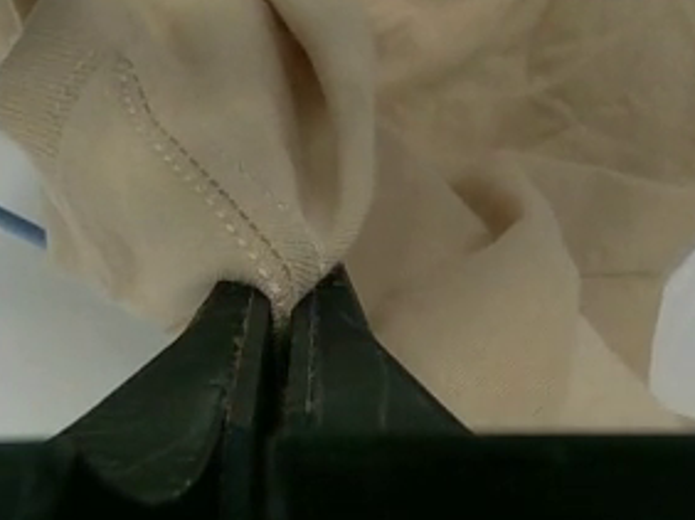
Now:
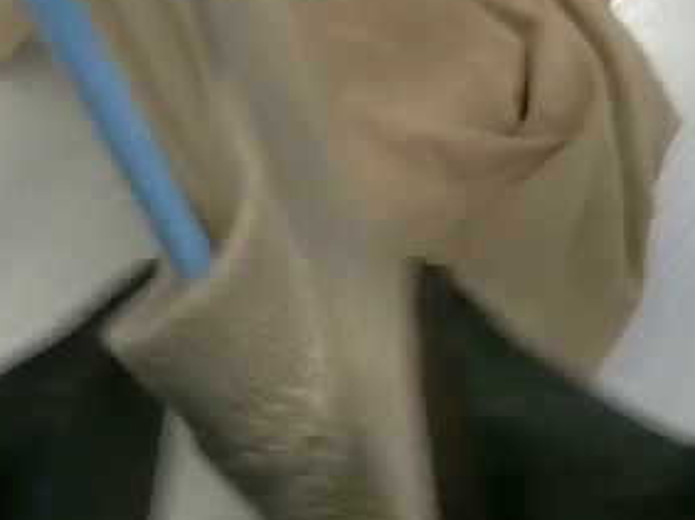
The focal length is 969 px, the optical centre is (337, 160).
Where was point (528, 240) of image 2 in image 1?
out of view
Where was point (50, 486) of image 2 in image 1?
on the gripper
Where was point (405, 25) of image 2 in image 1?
out of view
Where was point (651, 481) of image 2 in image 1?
on the gripper
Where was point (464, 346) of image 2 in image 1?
on the gripper
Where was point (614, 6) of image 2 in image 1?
out of view
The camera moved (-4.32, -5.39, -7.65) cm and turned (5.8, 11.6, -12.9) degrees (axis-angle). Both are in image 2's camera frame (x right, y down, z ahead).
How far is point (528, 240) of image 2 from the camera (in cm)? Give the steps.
Same point in image 1: out of view, so can't triangulate
Depth ≈ 40.0 cm
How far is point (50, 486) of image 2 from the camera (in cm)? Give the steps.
Same point in image 1: it moves with the camera, so can't triangulate
Depth ≈ 7.6 cm
